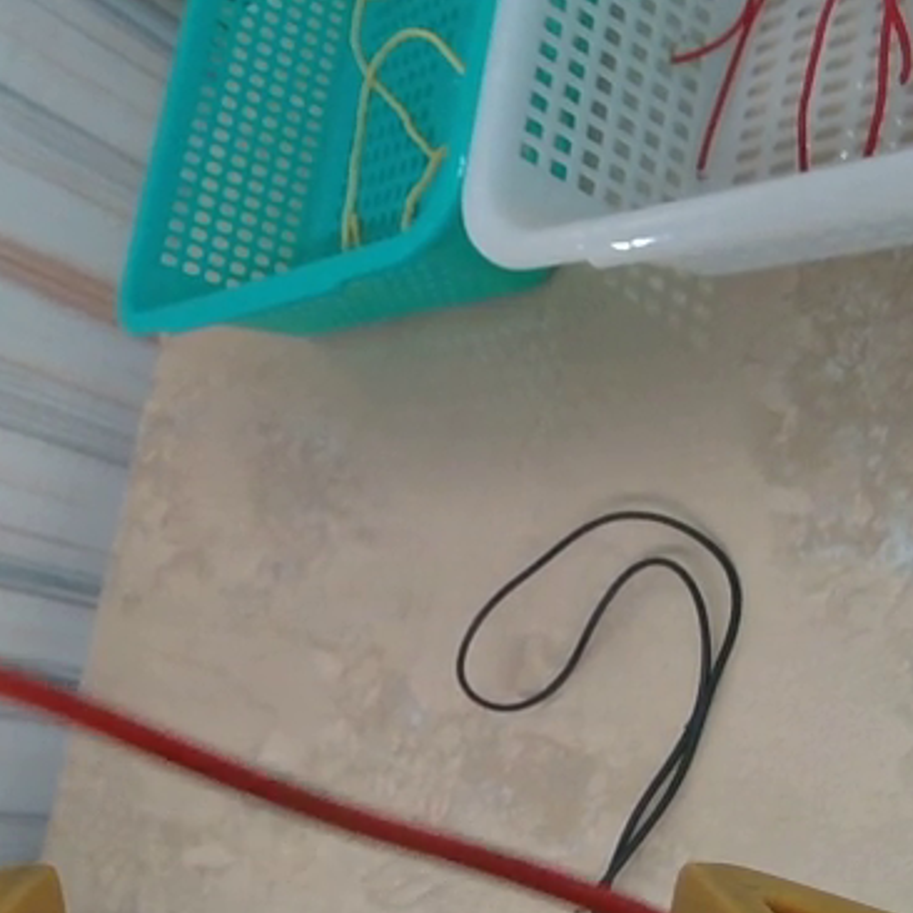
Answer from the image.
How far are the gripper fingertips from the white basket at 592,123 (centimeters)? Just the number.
35.7
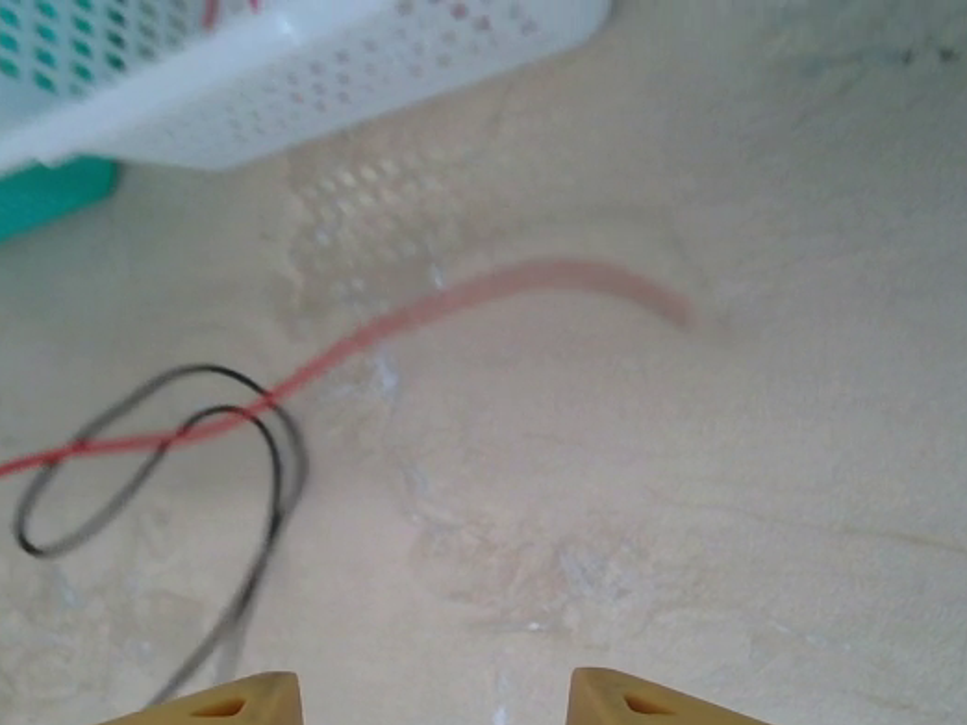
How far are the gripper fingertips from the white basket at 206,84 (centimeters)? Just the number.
18.2
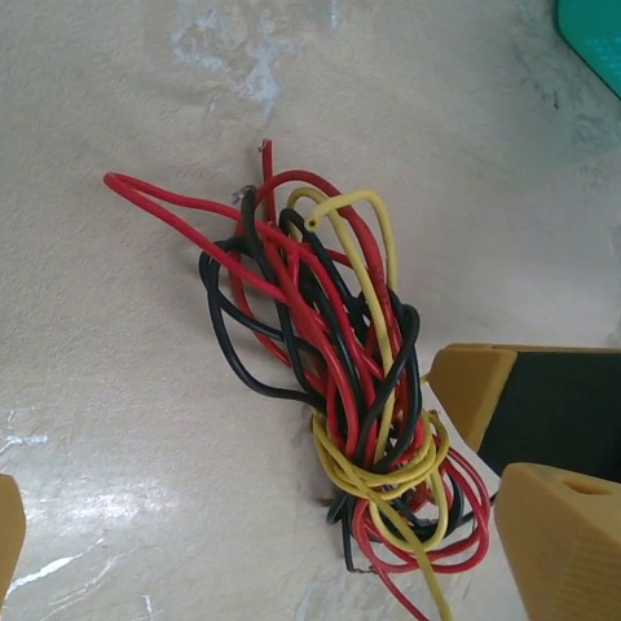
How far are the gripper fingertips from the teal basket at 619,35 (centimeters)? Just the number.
30.8
